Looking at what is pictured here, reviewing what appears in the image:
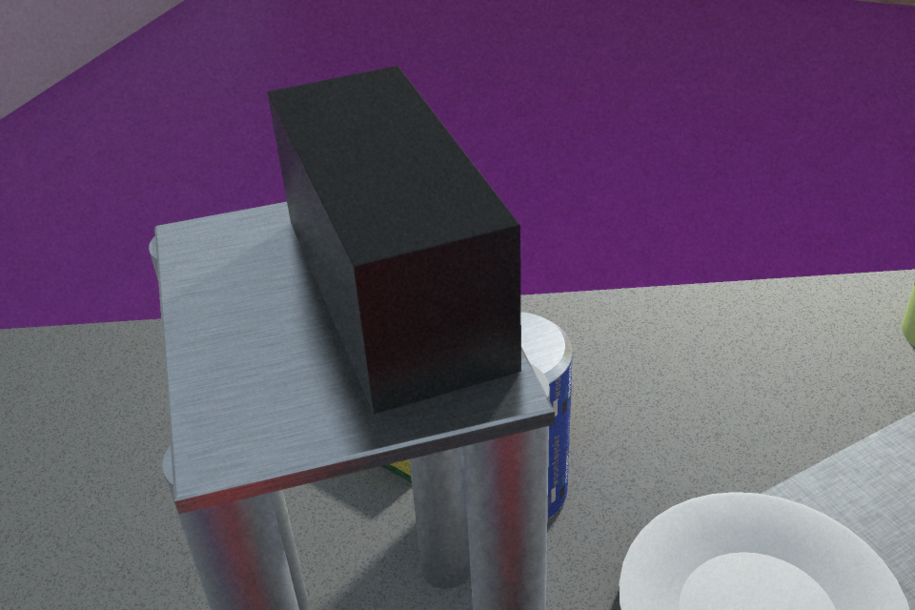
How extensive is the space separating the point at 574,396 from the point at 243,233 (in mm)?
342

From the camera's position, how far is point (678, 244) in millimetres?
2219

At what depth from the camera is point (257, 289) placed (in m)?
0.375

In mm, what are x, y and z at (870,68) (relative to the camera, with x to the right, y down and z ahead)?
(1190, -682, 2852)

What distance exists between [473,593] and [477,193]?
0.170 m

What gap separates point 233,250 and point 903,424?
47.2 cm

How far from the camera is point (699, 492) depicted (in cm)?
61.7

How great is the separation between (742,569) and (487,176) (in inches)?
77.77

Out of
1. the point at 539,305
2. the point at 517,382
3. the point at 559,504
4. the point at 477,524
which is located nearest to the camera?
the point at 517,382

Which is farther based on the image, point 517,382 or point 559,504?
point 559,504

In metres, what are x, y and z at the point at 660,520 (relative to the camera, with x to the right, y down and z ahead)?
(0.119, 0.126, 0.579)

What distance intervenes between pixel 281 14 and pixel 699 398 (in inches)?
117.29

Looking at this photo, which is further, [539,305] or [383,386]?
[539,305]

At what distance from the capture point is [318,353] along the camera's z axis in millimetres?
345

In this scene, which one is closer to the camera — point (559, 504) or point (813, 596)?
point (813, 596)

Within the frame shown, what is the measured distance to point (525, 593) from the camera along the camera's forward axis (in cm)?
37.6

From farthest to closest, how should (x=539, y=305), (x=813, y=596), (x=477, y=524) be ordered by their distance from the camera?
(x=539, y=305) > (x=813, y=596) > (x=477, y=524)

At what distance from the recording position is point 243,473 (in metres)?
0.303

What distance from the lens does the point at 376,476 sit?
0.639 metres

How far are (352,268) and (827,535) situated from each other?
1.310 ft

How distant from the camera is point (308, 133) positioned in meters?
0.345

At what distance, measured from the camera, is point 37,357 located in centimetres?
74.7

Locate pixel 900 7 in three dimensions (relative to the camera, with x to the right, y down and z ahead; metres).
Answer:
(1.421, -0.956, 3.179)
